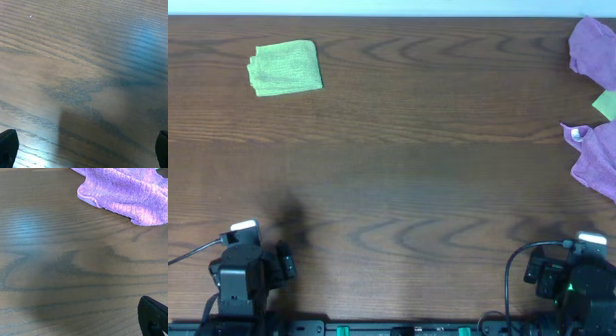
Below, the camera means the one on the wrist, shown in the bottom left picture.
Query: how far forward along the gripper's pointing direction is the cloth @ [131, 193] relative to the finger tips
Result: 19.7 centimetres or so.
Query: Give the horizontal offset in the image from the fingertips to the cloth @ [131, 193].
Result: About 11.0 centimetres right, I think.
